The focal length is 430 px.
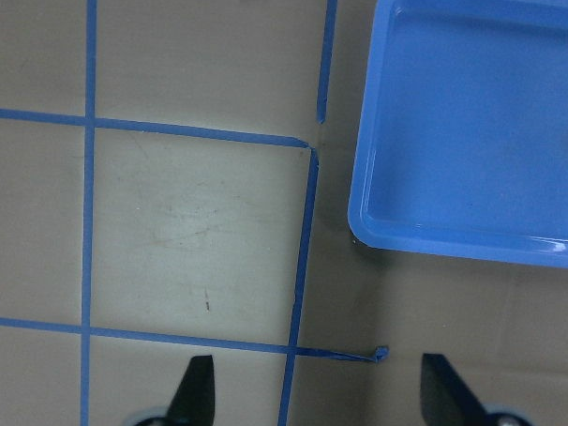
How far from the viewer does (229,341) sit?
510 millimetres

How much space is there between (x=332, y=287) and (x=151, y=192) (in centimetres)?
22.8

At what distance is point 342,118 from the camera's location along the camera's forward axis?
0.459m

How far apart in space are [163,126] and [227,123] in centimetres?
6.8

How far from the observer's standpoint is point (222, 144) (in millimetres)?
466

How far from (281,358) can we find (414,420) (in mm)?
181

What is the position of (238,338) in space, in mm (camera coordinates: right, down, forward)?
(-53, 146, 509)

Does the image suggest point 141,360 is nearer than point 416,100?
No

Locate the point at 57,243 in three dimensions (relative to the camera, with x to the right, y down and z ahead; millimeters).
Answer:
(-254, 34, 489)

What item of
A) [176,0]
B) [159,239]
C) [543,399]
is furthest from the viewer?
[543,399]

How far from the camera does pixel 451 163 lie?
1.524 feet

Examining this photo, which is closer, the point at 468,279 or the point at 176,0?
the point at 176,0

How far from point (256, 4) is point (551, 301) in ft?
1.514

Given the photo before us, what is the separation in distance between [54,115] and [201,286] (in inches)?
9.50

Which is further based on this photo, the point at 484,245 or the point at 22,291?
the point at 22,291

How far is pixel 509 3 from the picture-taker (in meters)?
0.409

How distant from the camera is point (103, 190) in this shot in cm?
47.7

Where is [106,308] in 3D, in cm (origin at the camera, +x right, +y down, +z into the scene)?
(-20.5, 11.0, 50.4)

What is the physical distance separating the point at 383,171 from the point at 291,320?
0.653ft

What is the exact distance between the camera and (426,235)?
1.522 ft

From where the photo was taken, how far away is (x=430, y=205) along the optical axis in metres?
0.474

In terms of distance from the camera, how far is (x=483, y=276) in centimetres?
49.1

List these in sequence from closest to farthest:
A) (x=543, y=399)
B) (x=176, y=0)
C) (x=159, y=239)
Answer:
(x=176, y=0)
(x=159, y=239)
(x=543, y=399)
